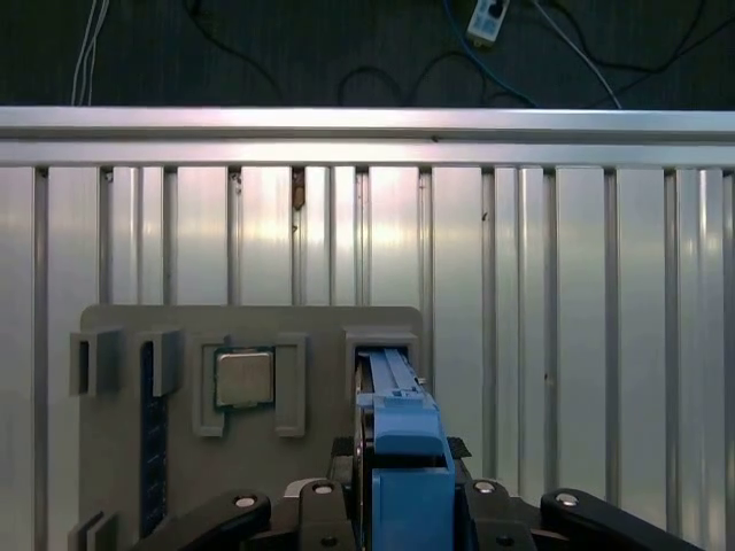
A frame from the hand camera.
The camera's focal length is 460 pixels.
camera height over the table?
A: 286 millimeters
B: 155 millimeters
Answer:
A
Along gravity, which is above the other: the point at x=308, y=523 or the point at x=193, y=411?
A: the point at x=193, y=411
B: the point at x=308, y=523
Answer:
B
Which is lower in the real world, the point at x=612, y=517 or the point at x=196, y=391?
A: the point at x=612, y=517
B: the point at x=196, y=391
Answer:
B
